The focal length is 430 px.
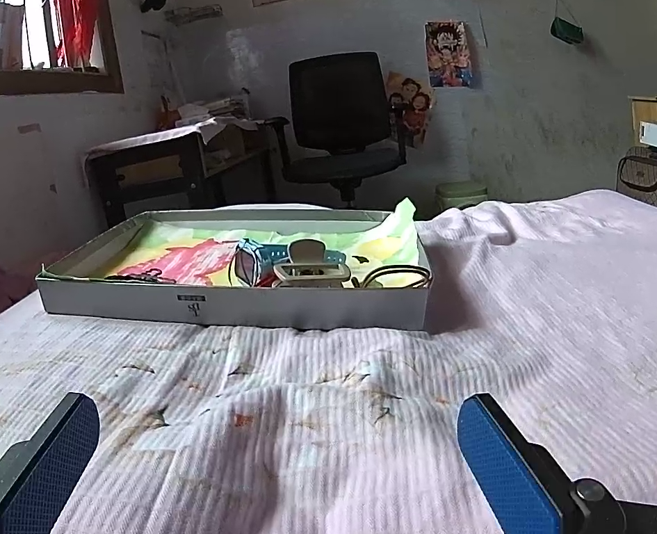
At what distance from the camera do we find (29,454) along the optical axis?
0.067 m

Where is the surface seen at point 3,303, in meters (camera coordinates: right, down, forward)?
(-0.657, 0.073, 0.686)

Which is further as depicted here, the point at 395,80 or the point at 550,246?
the point at 395,80

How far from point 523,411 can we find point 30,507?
0.221 meters

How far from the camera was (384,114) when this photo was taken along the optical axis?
1.880 metres

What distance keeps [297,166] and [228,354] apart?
5.217 ft

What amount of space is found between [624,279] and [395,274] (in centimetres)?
23.1

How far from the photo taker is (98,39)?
1.226 meters

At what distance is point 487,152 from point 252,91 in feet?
4.249

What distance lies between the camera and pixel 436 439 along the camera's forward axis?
18.4 centimetres

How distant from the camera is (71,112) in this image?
3.545 feet

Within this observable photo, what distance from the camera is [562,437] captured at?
0.576 feet

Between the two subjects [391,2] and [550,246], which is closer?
[550,246]

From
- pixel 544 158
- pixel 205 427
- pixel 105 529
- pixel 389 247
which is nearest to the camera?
pixel 105 529

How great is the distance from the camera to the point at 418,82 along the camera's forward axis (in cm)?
207.0

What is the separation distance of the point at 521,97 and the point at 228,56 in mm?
1595

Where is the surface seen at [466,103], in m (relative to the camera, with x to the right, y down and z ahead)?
(0.752, -0.864, 2.084)

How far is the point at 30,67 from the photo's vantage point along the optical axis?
90.4 centimetres

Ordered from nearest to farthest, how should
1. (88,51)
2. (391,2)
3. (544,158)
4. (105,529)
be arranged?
(105,529) → (88,51) → (391,2) → (544,158)

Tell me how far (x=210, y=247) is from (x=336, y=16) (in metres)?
1.972

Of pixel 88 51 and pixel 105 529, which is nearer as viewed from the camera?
pixel 105 529

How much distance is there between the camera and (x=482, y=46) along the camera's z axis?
6.464ft

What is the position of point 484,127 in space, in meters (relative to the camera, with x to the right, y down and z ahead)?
(0.856, -0.745, 2.120)
